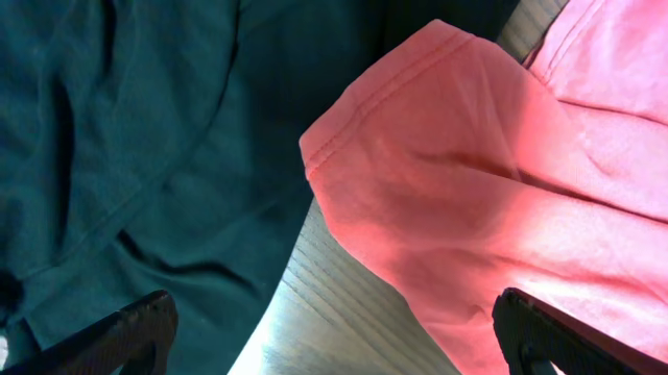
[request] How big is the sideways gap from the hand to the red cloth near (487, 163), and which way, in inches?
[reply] right 3.7in
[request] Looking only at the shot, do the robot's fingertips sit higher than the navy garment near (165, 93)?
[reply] no
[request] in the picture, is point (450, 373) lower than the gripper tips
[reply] yes
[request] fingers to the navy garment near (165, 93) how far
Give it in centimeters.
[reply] 14.2cm
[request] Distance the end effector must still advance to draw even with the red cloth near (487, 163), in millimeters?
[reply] 125mm
